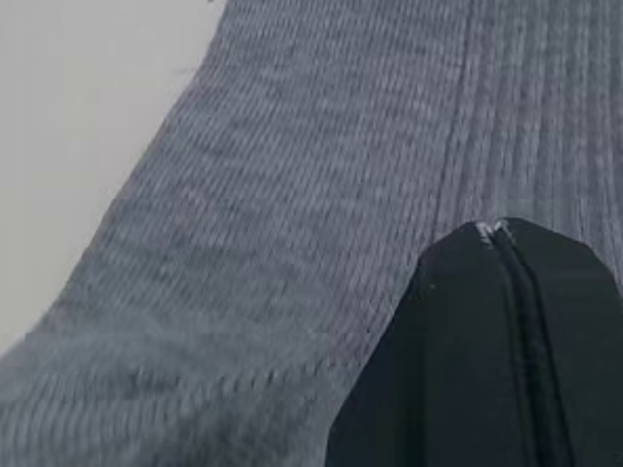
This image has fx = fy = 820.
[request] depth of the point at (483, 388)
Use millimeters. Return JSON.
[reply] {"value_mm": 65}
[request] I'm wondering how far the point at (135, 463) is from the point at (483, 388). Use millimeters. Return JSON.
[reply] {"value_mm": 33}
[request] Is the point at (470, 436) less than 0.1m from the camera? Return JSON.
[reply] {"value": true}
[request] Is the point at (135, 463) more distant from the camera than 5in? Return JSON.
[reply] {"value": false}
